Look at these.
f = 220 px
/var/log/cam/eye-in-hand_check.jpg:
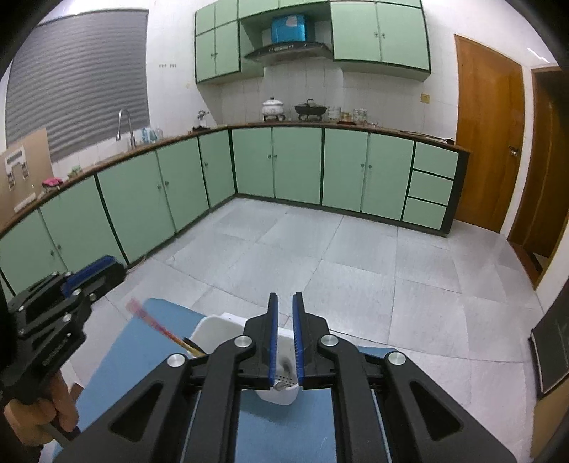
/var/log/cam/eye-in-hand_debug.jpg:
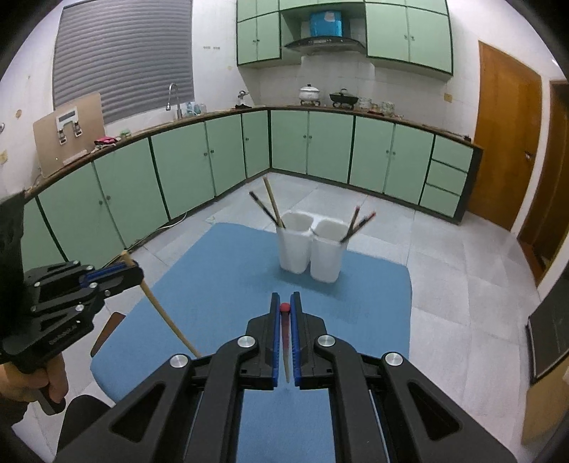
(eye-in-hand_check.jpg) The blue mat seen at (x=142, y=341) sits 35.6 centimeters from the camera.
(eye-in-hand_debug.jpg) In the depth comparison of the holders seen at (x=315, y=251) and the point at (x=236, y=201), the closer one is the holders seen at (x=315, y=251).
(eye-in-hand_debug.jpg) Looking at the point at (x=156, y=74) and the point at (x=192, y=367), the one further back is the point at (x=156, y=74).
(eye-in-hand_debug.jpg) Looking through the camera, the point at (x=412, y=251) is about 132.7 centimeters away.
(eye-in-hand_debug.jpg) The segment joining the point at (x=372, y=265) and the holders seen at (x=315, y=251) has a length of 18.4 centimeters.
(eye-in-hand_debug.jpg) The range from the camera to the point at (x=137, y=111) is 134.0 centimeters.
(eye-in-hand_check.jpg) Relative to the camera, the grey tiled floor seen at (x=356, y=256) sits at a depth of 140.9 centimeters.
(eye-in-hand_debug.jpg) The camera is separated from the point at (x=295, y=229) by 47.2 centimeters.
